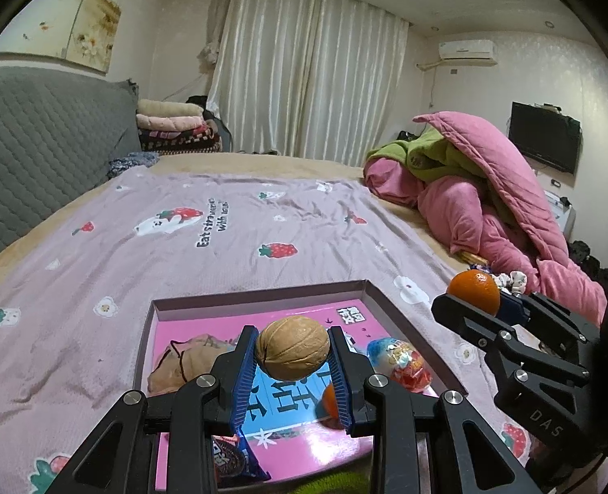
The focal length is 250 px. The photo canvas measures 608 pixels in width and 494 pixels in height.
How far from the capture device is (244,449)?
0.441ft

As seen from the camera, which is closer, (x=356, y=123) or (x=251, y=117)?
(x=251, y=117)

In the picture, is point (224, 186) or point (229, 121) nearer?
point (224, 186)

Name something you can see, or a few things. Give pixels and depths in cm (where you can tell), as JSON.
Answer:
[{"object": "dark snack packet", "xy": [234, 462], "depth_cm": 12.1}, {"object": "brown walnut", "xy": [293, 347], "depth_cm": 9.5}, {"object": "lilac strawberry bedsheet", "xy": [217, 241], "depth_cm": 46.9}, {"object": "shallow pink box", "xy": [257, 300], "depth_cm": 31.7}, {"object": "green ring", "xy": [318, 492]}, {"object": "beige cloth pouch", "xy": [184, 361], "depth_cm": 18.1}]

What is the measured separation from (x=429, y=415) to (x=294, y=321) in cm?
6.7

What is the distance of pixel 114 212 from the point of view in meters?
0.507

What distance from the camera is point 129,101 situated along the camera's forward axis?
1.136 metres

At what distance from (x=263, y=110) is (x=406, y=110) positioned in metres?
1.823

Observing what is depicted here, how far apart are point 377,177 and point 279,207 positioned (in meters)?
0.517

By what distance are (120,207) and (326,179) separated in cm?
76.0

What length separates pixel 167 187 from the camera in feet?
2.319

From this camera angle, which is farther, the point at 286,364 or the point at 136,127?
the point at 136,127

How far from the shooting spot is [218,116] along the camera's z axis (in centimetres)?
221.6

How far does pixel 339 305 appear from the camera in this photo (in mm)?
346

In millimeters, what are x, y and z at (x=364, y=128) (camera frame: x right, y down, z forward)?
(736, -1443, 2749)

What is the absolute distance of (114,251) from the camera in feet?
1.202

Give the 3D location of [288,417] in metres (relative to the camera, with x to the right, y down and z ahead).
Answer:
(-0.013, 0.150, 0.186)

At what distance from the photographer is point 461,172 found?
0.686 m
